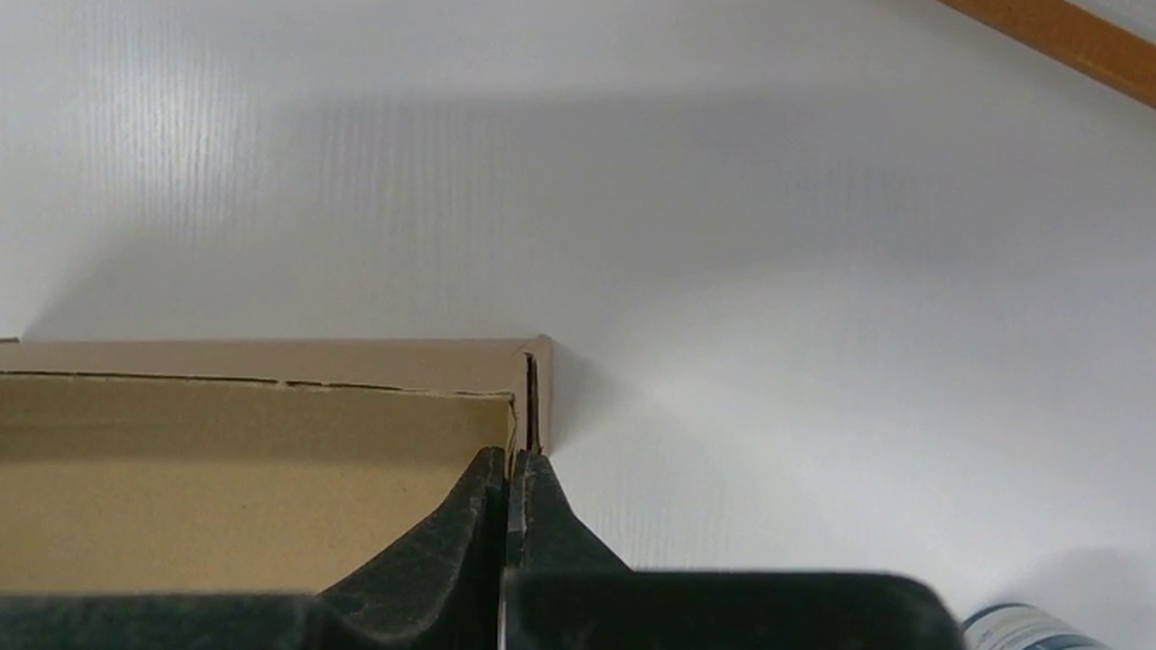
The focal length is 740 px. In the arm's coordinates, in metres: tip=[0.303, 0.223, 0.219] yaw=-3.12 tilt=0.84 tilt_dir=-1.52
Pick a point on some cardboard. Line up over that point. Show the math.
Cardboard: pixel (94, 466)
Where the gripper would land: (550, 409)
Error right in the image ≈ -0.116 m
Error up in the image ≈ -0.005 m
Image right, in the arm's axes = (cos(yaw), sin(yaw)) = (cos(-3.12), sin(-3.12)) = (-1.000, -0.022)
Image up, in the arm's axes = (-sin(yaw), cos(yaw)) = (0.022, -1.000)
Move = error right × image right + error up × image up = -0.116 × (-1.000, -0.022) + (-0.005) × (0.022, -1.000) = (0.116, 0.008) m
Goal = tip + move = (0.303, 0.223) + (0.116, 0.008) = (0.419, 0.231) m
Distance to move = √(0.116² + 0.008²) = 0.116 m
Lined up before the move (within 0.02 m)? 0.116 ≥ 0.02, so no
